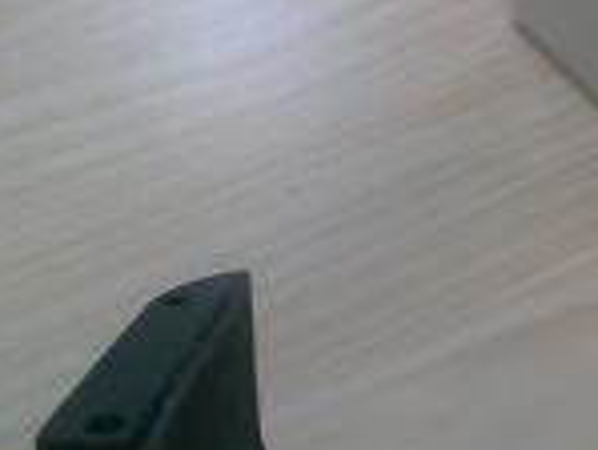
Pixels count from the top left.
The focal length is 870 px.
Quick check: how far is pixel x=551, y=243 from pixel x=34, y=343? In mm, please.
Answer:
I get 107 mm.
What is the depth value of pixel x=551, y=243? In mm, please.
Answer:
Close to 184 mm.
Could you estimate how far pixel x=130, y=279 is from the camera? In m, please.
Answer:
Estimated at 0.182 m.
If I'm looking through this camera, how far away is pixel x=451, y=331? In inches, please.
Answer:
Somewhere near 6.7 in.
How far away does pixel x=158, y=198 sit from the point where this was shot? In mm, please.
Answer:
Its depth is about 196 mm.
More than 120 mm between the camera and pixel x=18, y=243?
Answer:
yes
